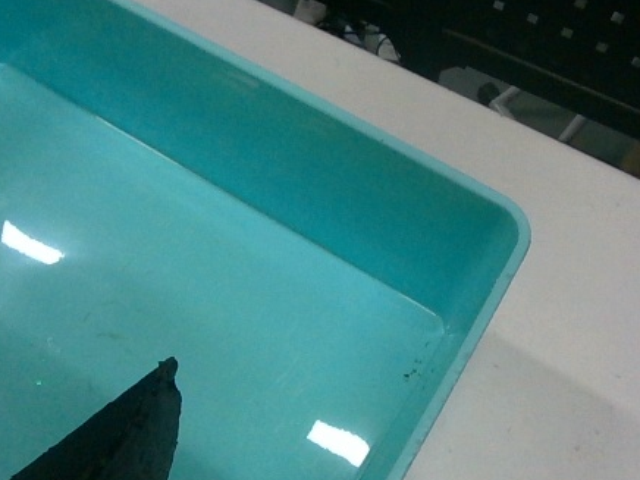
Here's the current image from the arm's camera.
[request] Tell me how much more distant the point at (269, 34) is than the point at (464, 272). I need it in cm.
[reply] About 13.8 cm.
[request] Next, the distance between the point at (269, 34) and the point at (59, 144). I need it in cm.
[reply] About 13.7 cm.
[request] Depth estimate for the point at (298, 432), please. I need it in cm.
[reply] About 25.3 cm.
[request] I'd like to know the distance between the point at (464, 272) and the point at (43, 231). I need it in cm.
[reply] About 20.9 cm.
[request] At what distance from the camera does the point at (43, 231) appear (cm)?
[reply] About 30.4 cm.
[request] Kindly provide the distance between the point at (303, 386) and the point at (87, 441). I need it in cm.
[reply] About 18.6 cm.
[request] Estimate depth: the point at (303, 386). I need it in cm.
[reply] About 26.1 cm.
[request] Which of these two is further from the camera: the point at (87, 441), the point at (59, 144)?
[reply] The point at (59, 144).
